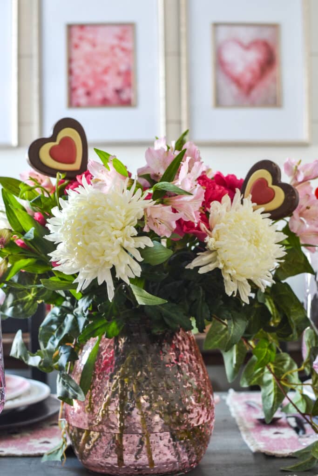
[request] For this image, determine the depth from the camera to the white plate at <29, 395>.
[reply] ~139.4 cm
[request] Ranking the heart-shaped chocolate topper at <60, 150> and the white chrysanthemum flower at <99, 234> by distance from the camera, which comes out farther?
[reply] The heart-shaped chocolate topper
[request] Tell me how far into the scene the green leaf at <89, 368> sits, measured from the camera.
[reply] ~106.6 cm
